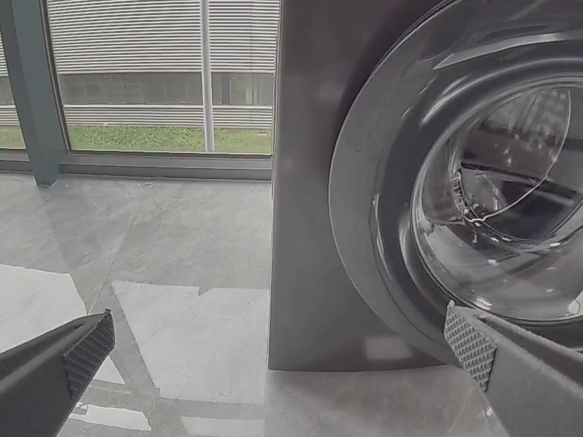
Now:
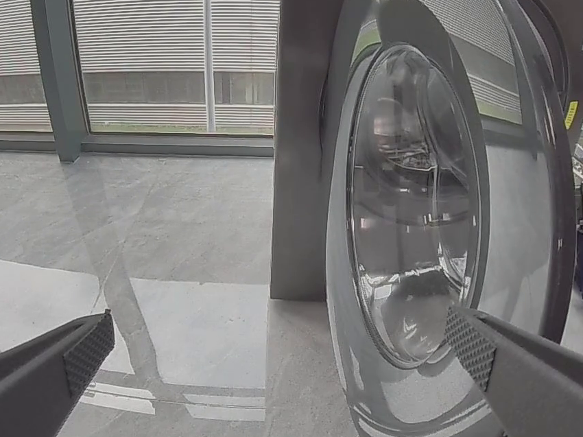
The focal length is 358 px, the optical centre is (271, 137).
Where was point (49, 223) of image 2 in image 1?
[19, 261]
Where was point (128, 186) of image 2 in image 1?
[109, 216]
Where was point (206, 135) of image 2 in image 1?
[200, 150]
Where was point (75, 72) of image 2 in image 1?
[52, 85]
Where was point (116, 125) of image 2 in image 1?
[99, 142]
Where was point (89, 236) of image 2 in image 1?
[62, 279]
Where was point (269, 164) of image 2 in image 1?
[268, 188]
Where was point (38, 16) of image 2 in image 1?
[7, 23]
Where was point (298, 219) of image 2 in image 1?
[303, 292]
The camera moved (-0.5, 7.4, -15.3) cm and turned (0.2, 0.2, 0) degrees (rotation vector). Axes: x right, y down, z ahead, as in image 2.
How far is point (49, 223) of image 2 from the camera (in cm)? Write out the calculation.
Match in image 1: (19, 261)
Lens distortion: too large to triangulate
Depth by eye ~ 94.5 cm
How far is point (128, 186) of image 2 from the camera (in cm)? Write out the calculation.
Match in image 1: (109, 216)
Lens distortion: too large to triangulate
Depth by eye ~ 114.9 cm
